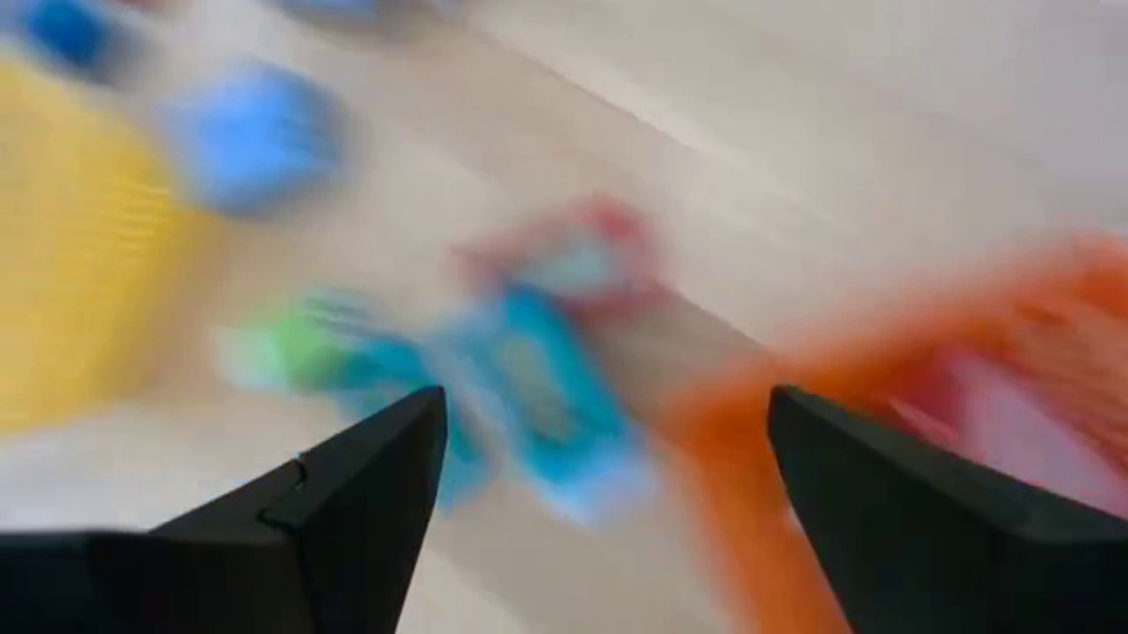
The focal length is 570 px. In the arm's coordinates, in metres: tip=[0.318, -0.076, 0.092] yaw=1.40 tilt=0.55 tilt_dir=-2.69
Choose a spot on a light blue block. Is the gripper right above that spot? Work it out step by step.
Light blue block: at (256, 148)
Where the gripper would land: (689, 386)
Offset right in the image ≈ -0.180 m
Offset up in the image ≈ 0.101 m
Image right, in the arm's axes = (cos(yaw), sin(yaw)) = (cos(1.40), sin(1.40)) = (0.170, 0.985)
Image up, in the arm's axes = (-sin(yaw), cos(yaw)) = (-0.985, 0.170)
Move = offset right × image right + offset up × image up = -0.180 × (0.170, 0.985) + 0.101 × (-0.985, 0.170) = (-0.130, -0.160) m
Target = tip + move = (0.318, -0.076) + (-0.130, -0.160) = (0.188, -0.236) m
Distance to move = √((-0.130)² + (-0.160)²) = 0.206 m
Lined up (within 0.02 m)? 0.206 ≥ 0.02, so no
